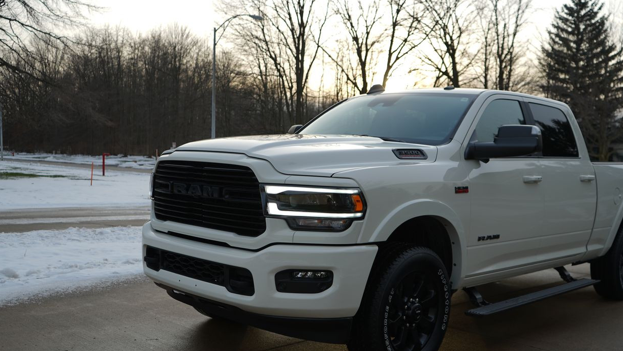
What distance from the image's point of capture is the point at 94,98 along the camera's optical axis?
91.4 feet

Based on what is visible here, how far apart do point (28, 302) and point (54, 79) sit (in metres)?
23.4

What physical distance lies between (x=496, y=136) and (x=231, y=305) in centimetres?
233

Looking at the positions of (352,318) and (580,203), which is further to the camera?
(580,203)

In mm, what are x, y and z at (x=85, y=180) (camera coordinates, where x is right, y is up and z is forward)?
(-9558, -226, 26416)

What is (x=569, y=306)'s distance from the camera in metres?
6.26

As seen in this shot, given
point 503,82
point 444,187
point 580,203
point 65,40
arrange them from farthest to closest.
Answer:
1. point 503,82
2. point 65,40
3. point 580,203
4. point 444,187

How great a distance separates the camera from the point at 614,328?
5.36m

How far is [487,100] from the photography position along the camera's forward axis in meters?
4.96

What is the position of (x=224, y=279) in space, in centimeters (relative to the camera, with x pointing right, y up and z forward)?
(-52, -62, 369)

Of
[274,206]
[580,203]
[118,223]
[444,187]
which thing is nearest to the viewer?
[274,206]

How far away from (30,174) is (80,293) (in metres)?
25.5

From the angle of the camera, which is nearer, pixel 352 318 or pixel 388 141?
pixel 352 318

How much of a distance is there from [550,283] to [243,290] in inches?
198

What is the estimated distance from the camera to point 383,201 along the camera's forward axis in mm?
3687

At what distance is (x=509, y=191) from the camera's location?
4.79m

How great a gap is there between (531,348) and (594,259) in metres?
2.08

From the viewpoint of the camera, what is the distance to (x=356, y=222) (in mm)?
3535

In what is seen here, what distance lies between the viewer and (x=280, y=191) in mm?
3533

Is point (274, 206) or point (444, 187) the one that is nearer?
point (274, 206)

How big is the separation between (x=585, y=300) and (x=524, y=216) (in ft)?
7.48

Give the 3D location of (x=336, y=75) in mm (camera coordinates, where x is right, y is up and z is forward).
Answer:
(1882, 7573, 46808)

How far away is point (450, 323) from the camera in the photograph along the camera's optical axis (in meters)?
5.52
